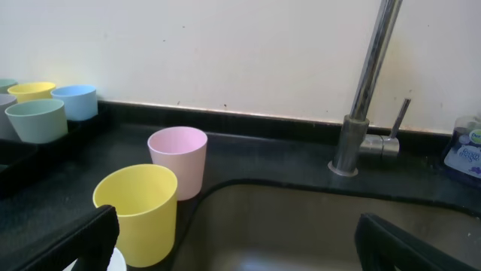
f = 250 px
Measured sideways from the fingers, the position of the pink cup @ (178,159) is 3.0 in to the left.
The forward distance from the fingertips along the gripper's axis to the pink cup @ (178,159) is 6.8 in.
